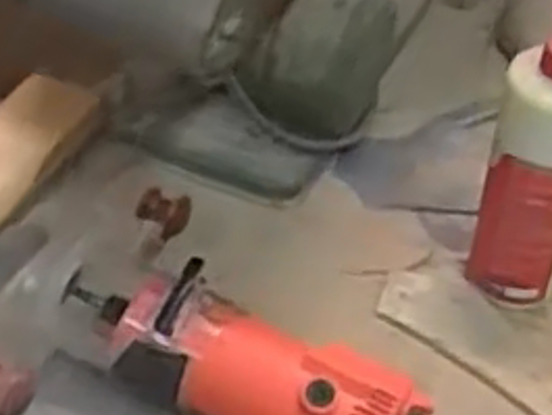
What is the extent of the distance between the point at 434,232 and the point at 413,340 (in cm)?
10.4

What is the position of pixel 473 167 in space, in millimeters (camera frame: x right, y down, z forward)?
(147, -29, 901)

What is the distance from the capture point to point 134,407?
73.7cm

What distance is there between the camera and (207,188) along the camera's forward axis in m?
0.870

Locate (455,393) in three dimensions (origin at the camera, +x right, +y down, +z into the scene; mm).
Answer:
(114, 117, 769)

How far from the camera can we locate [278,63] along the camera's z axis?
84.6 cm

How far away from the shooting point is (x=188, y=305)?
2.326 ft

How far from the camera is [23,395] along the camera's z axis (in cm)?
69.5

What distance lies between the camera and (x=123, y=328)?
29.05 inches

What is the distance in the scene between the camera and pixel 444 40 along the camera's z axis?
1.032 meters

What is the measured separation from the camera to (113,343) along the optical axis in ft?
2.427

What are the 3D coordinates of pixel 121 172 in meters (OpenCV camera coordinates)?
(-0.103, -0.024, 0.841)

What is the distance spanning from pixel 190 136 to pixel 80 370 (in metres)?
0.207

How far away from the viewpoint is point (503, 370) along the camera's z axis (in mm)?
782
